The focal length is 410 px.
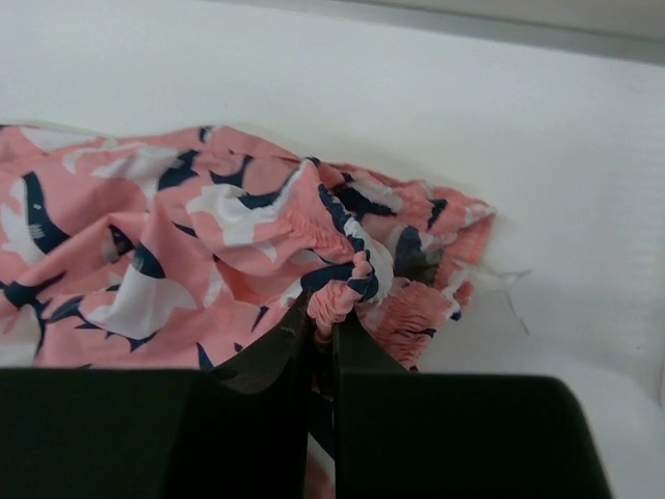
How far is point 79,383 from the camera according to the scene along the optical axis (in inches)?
1.31

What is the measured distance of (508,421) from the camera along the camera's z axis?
3.1 centimetres

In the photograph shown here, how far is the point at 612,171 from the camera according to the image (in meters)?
0.342

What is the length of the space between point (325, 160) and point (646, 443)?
0.338 m

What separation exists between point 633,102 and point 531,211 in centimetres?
13.5

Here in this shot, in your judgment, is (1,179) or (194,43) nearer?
(1,179)

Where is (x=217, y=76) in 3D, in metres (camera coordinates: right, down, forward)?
(-0.122, -0.167, 0.397)

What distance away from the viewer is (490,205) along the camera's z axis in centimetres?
34.5

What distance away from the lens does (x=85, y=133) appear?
1.311 feet

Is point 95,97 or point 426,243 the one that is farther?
point 95,97

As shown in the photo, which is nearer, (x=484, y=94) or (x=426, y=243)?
(x=426, y=243)

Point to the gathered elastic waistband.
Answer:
(416, 306)

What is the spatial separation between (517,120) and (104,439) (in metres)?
0.393

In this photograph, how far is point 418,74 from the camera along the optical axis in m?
0.377

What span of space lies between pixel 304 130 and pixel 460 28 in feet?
0.581

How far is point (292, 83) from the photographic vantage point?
15.26 inches

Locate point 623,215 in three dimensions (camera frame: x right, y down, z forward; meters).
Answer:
(0.234, -0.025, 0.334)

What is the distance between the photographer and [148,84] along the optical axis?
0.403 m
